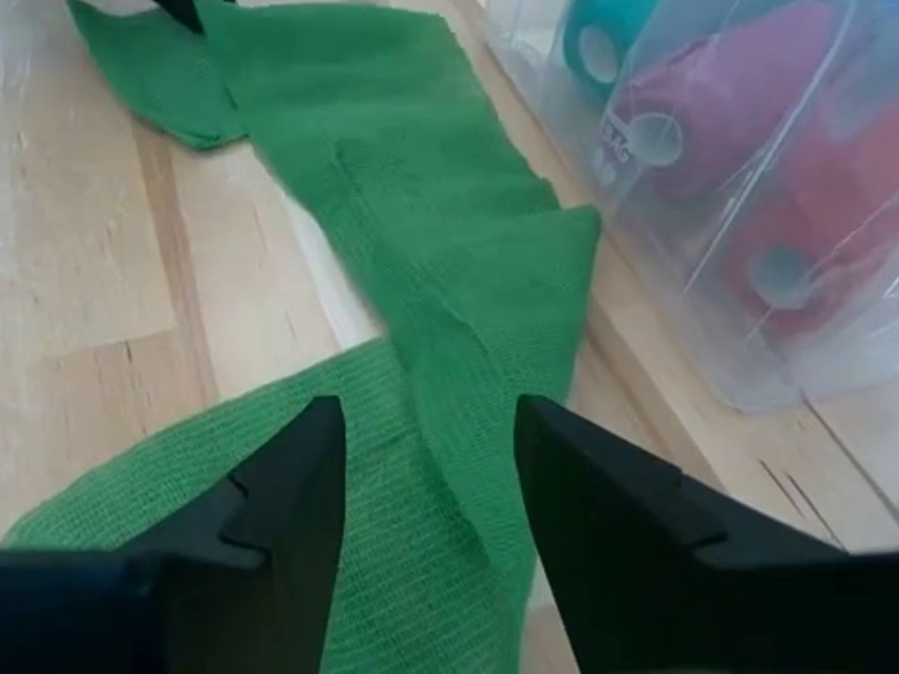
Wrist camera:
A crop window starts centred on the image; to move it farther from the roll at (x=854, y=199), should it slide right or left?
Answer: Left
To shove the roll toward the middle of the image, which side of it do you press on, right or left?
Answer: Right
